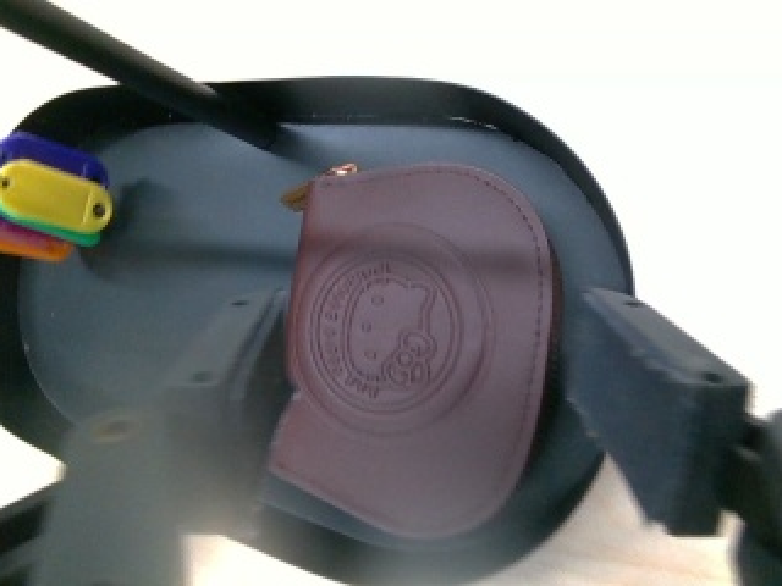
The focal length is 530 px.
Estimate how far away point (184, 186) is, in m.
0.231
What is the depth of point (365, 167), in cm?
19.3
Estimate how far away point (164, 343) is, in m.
0.228
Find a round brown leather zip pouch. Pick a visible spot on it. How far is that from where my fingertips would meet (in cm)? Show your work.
Where the fingertips would meet: pixel (424, 323), depth ≈ 11.2 cm
Round brown leather zip pouch: pixel (423, 313), depth ≈ 15.2 cm
Ahead = object depth - fingertip depth = 15.2 - 11.2 = 4.0 cm
Right of the fingertips ≈ 0.3 cm
Down from the fingertips ≈ 0.0 cm
Straight-line distance = sqrt(ahead^2 + right^2 + down^2) = sqrt(4.0^2 + 0.3^2 + 0.0^2) = 4.0 cm
